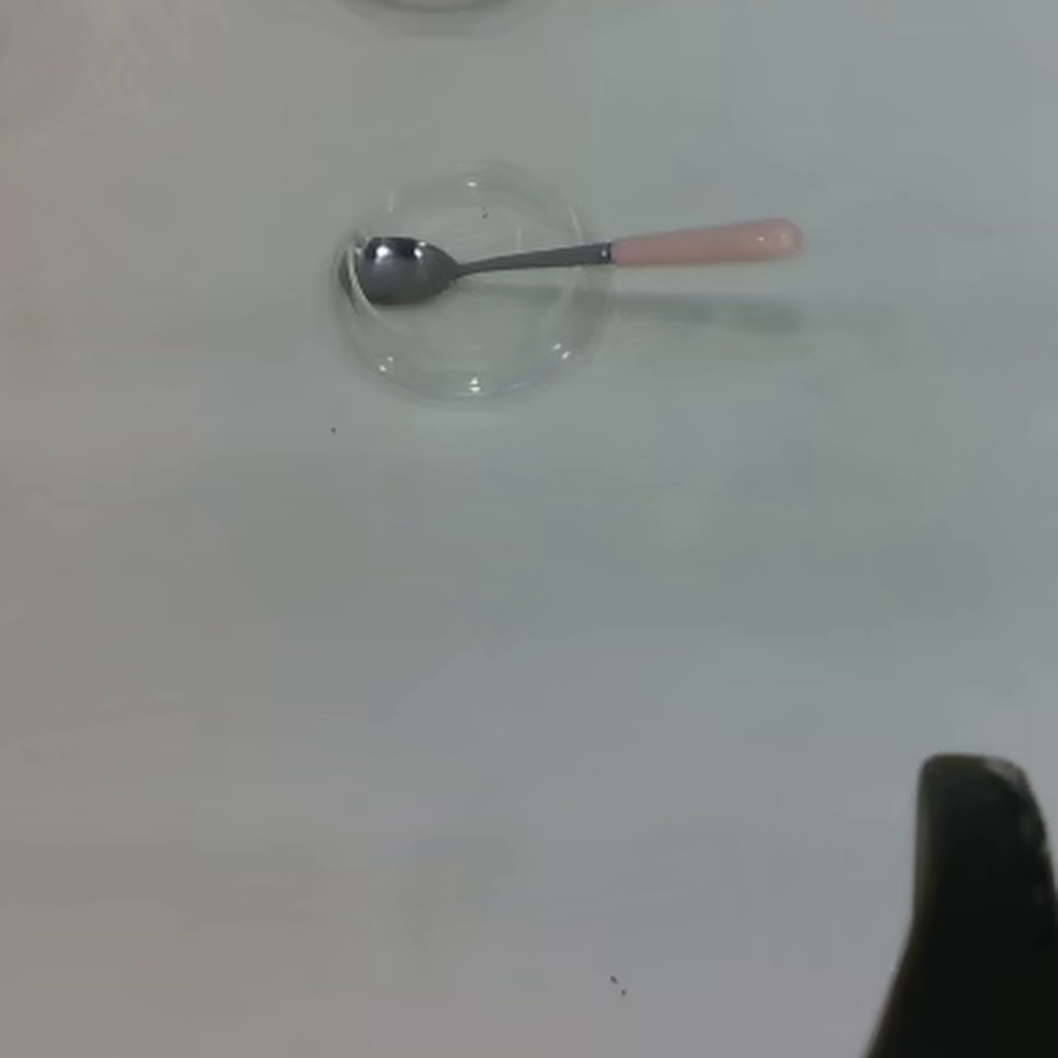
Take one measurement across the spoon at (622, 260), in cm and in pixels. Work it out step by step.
True size ≈ 14.4 cm
Endpoints: (342, 274), (797, 252)
Size in the image = √((797 − 342)² + (274 − 252)²) = 456 px
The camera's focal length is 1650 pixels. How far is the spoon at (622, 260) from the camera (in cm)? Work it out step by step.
Depth = focal length × true size ÷ size in the image = 1650 × 14.4 ÷ 456 = 52.1 cm
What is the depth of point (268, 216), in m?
0.540
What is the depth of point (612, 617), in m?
0.481
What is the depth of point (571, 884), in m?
0.445
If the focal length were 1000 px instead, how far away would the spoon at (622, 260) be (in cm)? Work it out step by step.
Depth = focal length × true size ÷ size in the image = 1000 × 14.4 ÷ 456 = 31.6 cm
